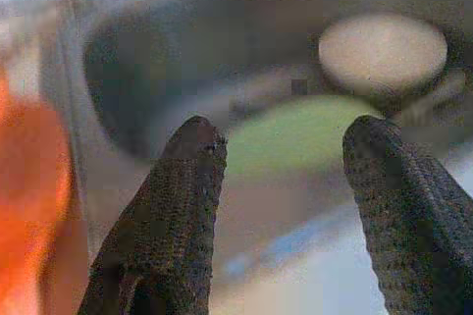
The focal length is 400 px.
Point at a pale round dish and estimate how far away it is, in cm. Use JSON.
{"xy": [383, 51], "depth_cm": 55.1}
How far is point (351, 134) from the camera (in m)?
0.10
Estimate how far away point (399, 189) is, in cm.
7.1
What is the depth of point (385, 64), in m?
0.53
